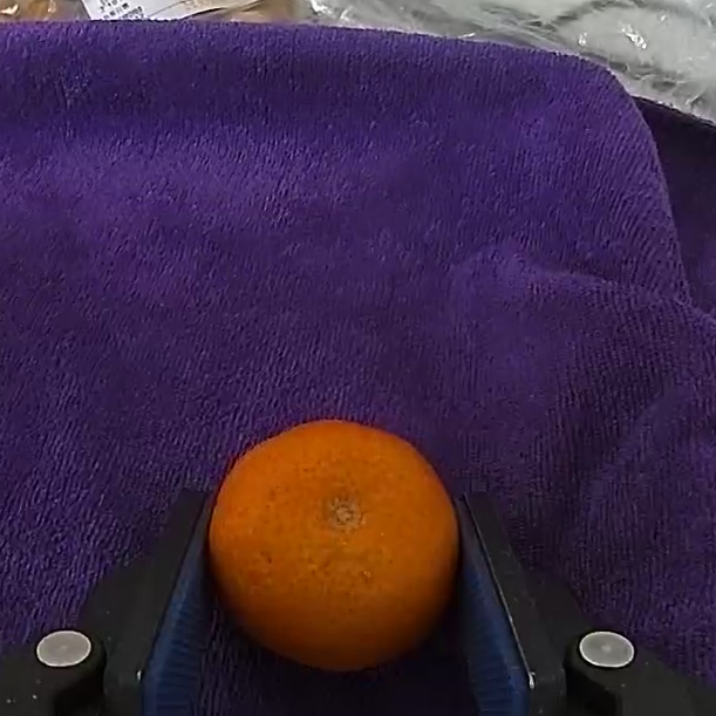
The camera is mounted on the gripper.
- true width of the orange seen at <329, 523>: 3.7 centimeters.
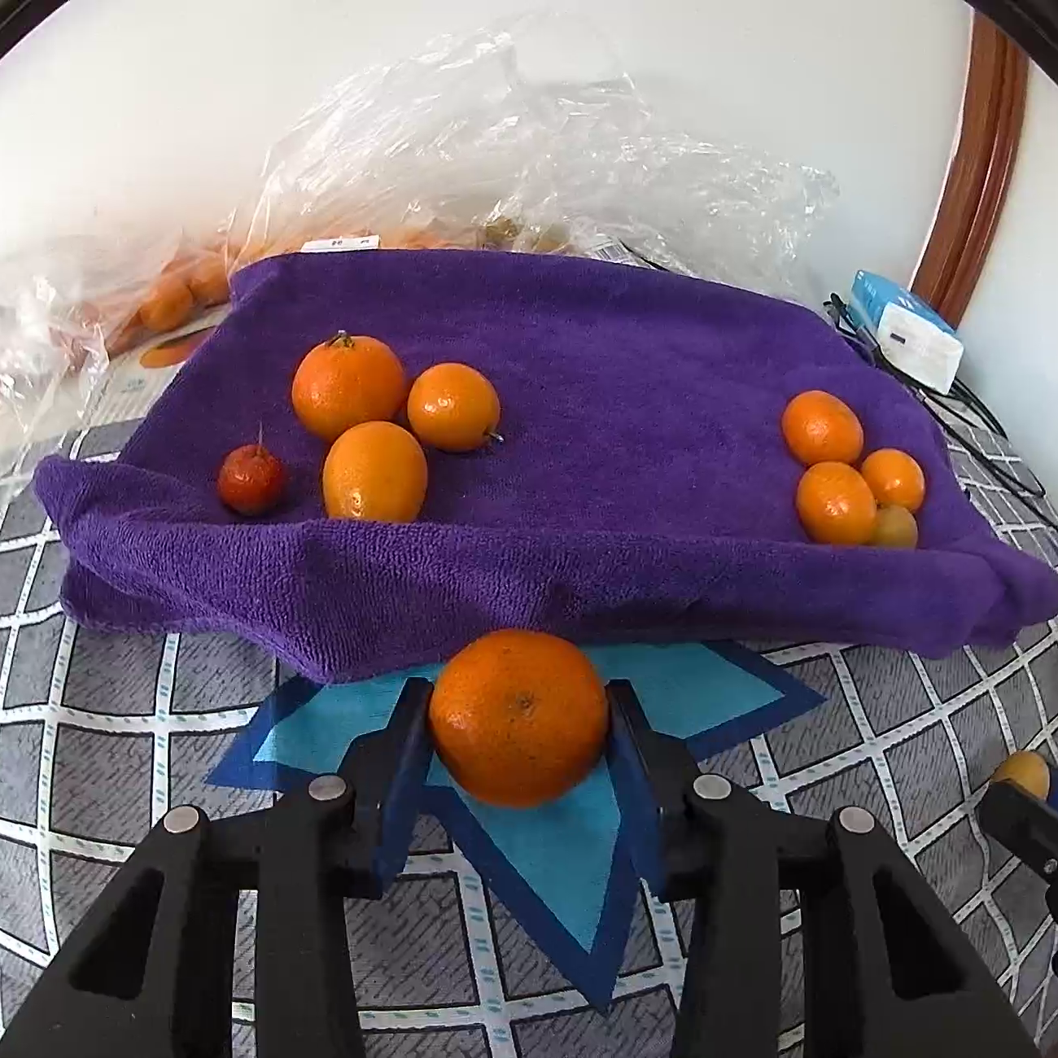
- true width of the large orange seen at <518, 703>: 3.8 centimeters.
